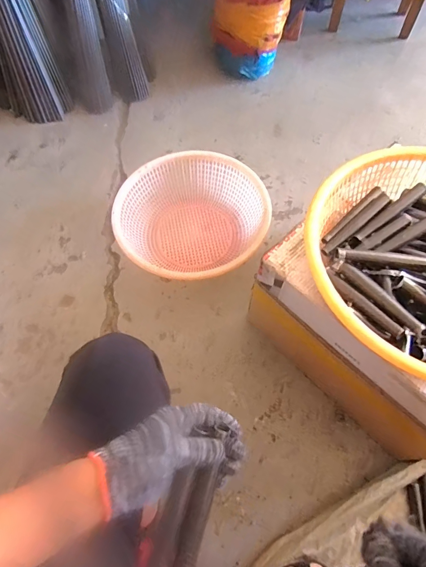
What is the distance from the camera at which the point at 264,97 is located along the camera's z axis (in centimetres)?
128.2

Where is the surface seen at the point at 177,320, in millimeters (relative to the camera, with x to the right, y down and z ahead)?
(-92, 94, 912)

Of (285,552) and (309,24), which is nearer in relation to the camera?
(285,552)

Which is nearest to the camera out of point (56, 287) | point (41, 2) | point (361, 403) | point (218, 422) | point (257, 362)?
point (218, 422)

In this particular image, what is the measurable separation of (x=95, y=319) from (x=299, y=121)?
3.067ft

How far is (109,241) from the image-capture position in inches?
40.60

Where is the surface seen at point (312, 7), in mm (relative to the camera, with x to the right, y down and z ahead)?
(380, -1058, 1362)

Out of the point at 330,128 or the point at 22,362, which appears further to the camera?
the point at 330,128

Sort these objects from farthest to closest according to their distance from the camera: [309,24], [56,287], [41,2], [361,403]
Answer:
[309,24], [41,2], [56,287], [361,403]

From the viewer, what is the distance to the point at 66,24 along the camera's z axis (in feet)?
3.827

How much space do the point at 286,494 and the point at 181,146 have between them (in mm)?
1043

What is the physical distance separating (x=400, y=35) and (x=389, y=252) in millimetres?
1351

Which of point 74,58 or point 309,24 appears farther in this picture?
point 309,24

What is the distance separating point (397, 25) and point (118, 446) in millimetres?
1905

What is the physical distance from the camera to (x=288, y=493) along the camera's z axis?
73.6cm

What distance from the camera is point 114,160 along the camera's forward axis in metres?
1.163

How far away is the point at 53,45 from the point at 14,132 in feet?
1.042

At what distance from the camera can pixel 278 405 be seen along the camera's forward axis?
0.815 m

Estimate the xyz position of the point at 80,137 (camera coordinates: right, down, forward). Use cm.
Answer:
(-46.0, -50.9, 123.4)

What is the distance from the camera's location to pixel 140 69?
1258 mm

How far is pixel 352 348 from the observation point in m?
0.628

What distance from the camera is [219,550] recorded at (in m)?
0.685

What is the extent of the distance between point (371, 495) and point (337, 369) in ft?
0.809
